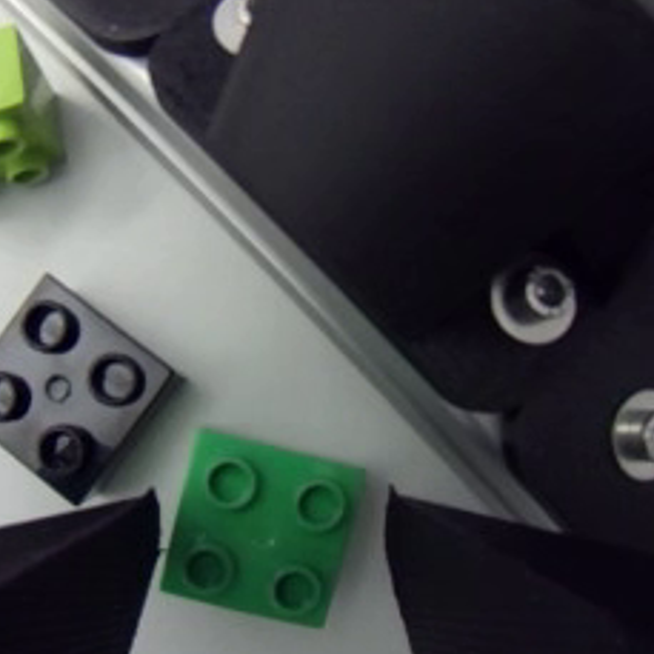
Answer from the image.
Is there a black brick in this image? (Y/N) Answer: Y
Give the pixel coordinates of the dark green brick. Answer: x=261, y=518
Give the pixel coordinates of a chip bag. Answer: can't see any chip bag
